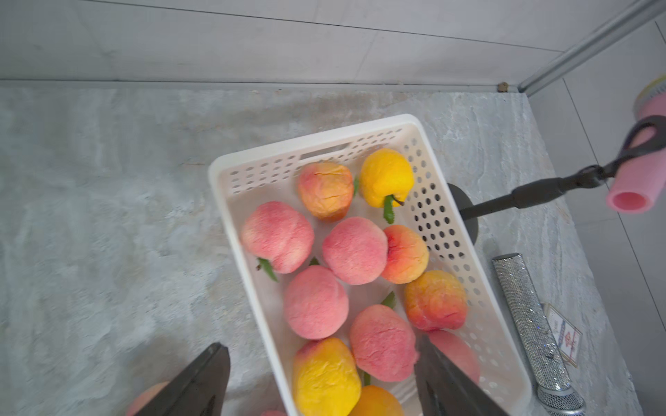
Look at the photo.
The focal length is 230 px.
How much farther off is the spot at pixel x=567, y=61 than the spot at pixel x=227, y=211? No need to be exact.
0.26 m
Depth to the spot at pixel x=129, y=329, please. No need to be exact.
0.23 m
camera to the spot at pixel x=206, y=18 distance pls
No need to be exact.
0.26 m
